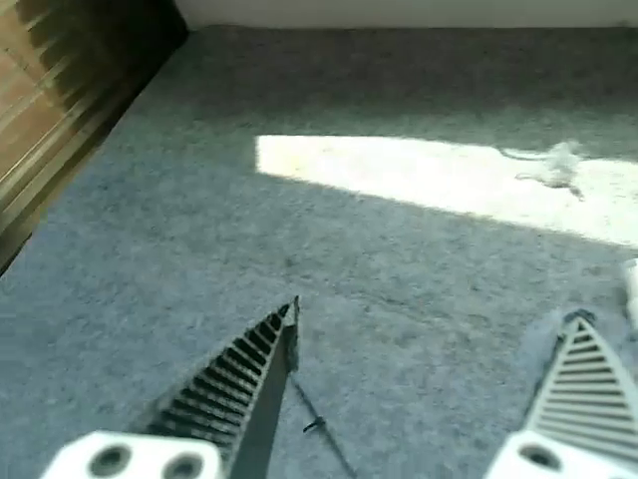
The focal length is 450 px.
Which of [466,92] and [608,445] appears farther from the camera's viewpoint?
[466,92]

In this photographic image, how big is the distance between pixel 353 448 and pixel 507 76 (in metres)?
0.31

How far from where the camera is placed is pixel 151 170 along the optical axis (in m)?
0.44

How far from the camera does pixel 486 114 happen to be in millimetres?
357

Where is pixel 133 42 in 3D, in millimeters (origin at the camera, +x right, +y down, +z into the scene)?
(-229, -242, 558)

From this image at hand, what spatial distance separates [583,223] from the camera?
0.28 m

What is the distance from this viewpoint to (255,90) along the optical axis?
1.521ft

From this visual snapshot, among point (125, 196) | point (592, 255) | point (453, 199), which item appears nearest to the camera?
point (592, 255)

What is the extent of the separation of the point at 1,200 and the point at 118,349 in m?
0.24

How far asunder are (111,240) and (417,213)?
10.55 inches

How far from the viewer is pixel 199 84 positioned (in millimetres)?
499

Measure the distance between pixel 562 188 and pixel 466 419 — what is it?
16.7 centimetres

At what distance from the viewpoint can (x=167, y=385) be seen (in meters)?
0.31

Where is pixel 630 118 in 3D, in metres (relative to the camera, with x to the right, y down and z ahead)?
(0.220, -0.085, 0.317)

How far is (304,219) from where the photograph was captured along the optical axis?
0.35 m

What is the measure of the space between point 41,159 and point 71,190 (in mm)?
65

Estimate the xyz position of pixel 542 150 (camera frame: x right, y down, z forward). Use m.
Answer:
(0.160, -0.063, 0.323)

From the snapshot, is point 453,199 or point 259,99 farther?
point 259,99

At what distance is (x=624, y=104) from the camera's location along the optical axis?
0.33 m

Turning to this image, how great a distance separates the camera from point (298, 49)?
0.48 meters

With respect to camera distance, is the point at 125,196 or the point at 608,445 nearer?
the point at 608,445

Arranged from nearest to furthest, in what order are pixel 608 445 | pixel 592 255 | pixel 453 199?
pixel 608 445
pixel 592 255
pixel 453 199

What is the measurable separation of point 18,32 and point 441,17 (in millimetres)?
422
